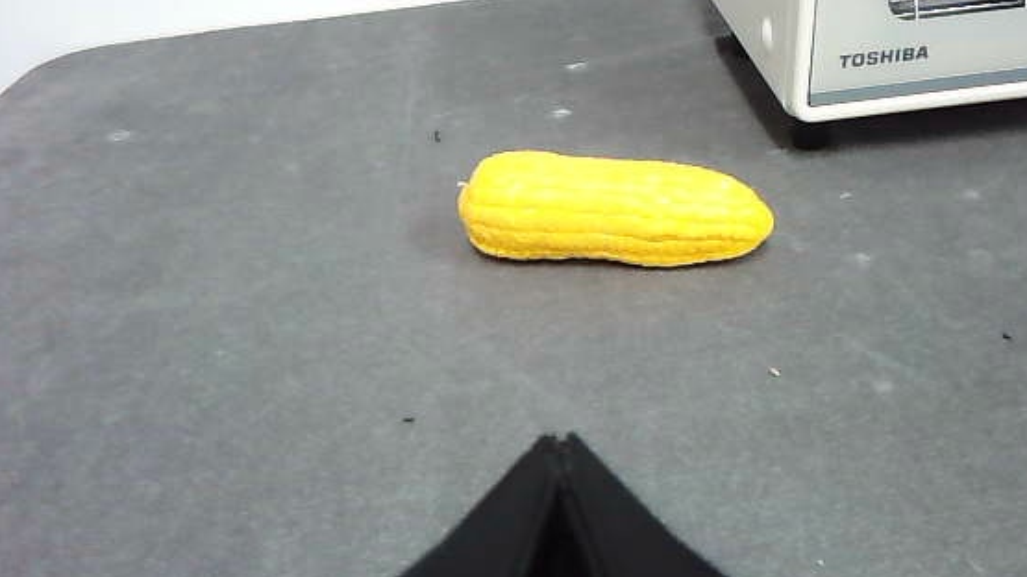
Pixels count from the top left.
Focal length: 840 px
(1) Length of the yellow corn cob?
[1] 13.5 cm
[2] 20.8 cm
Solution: 1
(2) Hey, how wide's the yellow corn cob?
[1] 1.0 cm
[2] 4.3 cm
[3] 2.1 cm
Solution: 2
